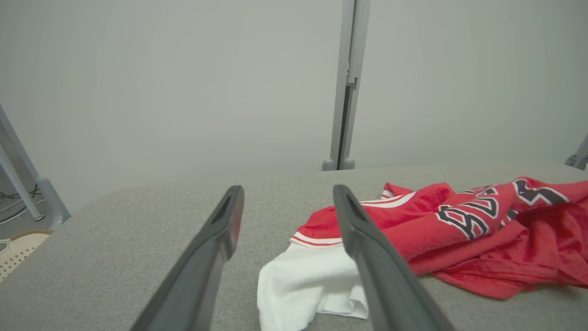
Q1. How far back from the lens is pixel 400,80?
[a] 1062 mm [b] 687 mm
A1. b

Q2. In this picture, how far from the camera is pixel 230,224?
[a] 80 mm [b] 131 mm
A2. a

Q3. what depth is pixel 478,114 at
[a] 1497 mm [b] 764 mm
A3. b

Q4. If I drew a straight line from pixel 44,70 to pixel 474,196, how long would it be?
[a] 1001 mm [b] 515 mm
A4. a

